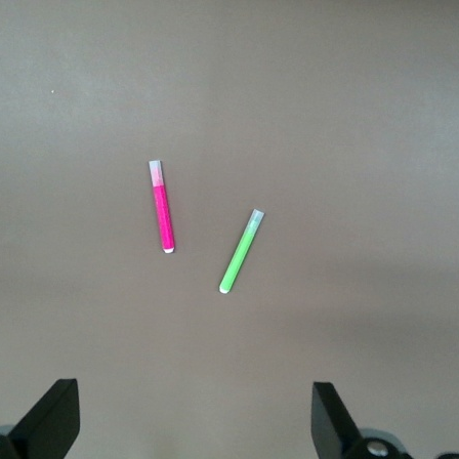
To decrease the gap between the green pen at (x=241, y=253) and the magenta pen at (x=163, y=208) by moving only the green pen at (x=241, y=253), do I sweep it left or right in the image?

Left.

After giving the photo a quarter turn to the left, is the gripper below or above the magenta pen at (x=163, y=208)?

Above.

